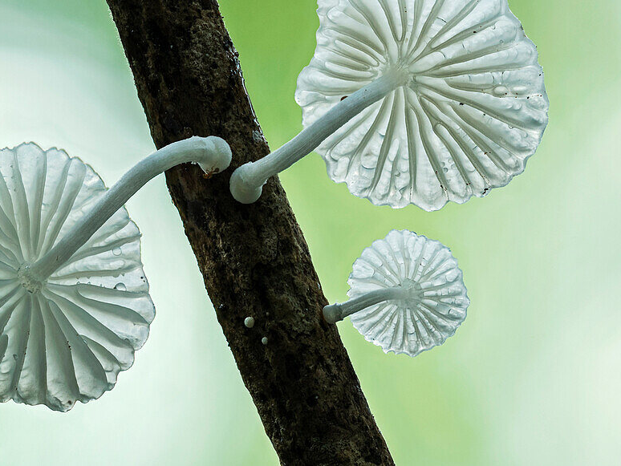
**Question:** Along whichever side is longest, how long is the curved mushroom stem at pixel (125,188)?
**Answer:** 0.6 inches

